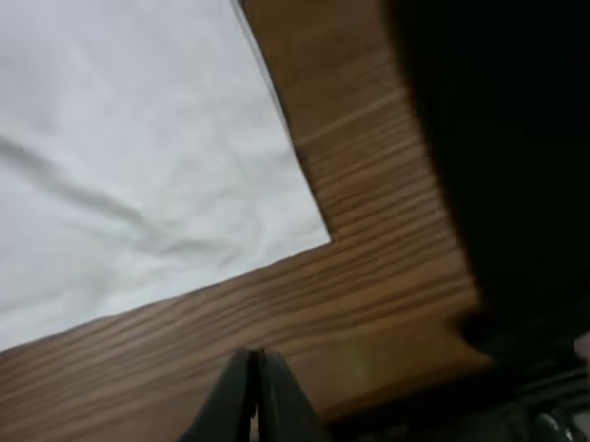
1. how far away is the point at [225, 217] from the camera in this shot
About 215mm.
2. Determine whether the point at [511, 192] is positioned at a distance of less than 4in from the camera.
No.
